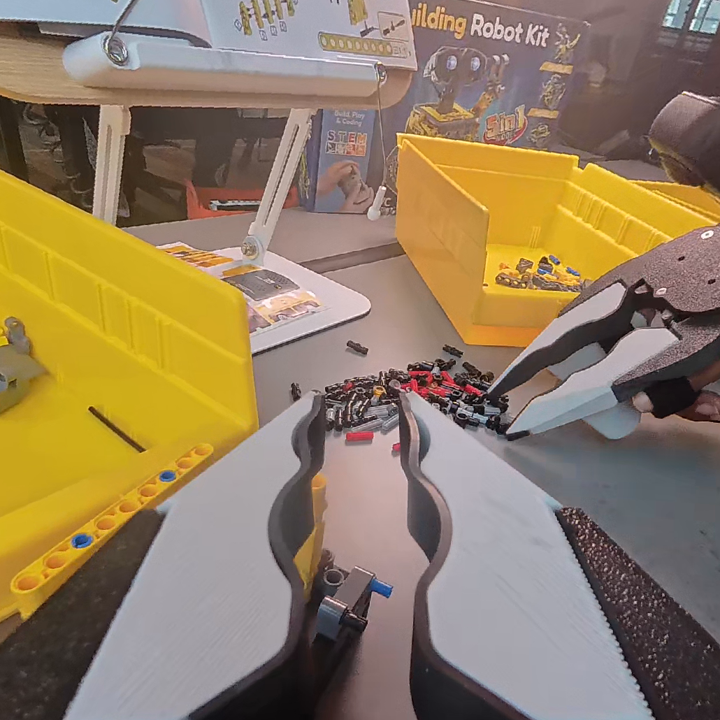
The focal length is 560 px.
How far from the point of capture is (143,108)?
7.529 feet

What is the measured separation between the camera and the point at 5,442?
277mm

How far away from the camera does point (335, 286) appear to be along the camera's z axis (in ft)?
1.69

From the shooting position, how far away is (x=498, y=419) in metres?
0.35

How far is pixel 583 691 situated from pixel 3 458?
285 millimetres

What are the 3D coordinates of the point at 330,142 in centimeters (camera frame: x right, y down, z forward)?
(-3.2, -23.2, 68.7)

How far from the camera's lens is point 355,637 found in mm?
203

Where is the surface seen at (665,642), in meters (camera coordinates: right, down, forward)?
(0.040, 0.037, 0.067)

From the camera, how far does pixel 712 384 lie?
338 millimetres

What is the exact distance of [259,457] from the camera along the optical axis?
0.353 feet

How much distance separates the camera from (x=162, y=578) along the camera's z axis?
0.08m

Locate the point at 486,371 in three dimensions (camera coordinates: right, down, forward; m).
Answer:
(0.095, 0.013, 0.421)

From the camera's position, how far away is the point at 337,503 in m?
0.27

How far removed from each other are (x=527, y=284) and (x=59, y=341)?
416 millimetres
